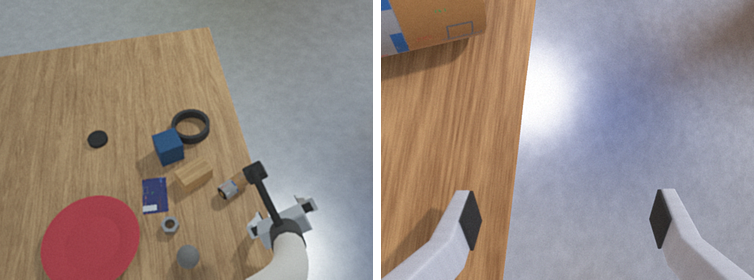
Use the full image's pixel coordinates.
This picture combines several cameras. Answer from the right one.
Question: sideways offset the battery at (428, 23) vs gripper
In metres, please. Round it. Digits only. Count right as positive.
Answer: -0.05

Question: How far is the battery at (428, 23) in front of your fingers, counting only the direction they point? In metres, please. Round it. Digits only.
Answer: 0.03

